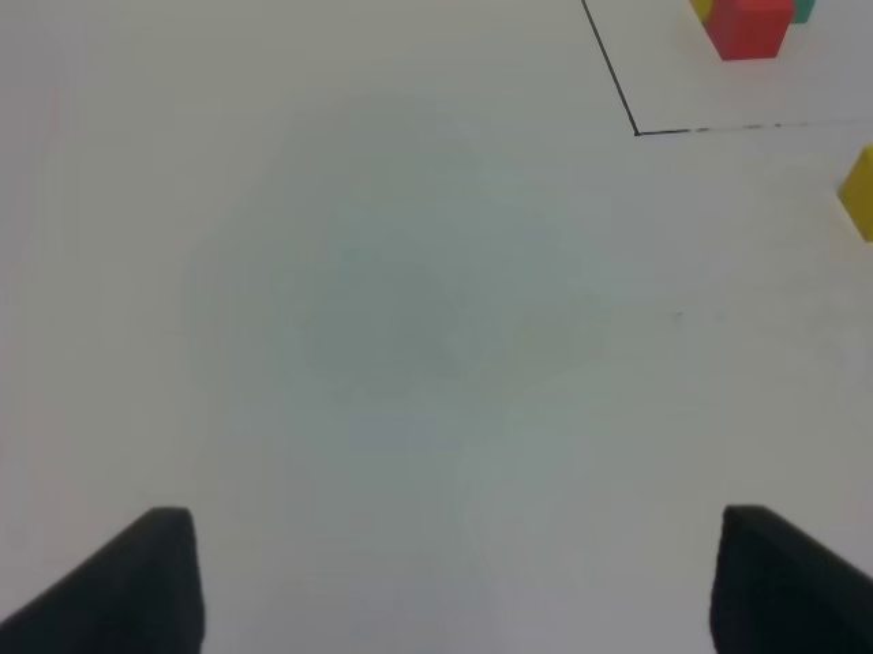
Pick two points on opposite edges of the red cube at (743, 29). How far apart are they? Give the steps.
Actual size ~ 5.5 cm
Edges: (707, 29), (786, 29)
Apparent size = 786 - 707 = 79 px
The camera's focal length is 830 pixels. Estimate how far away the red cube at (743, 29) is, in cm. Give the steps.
Depth = focal length * actual size / apparent size = 830 * 5.5 / 79 = 57.8 cm
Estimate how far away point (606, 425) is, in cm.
40.4
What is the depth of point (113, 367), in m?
0.42
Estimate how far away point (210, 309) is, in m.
0.44
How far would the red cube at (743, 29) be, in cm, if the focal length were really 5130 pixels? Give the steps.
Depth = focal length * actual size / apparent size = 5130 * 5.5 / 79 = 357.2 cm
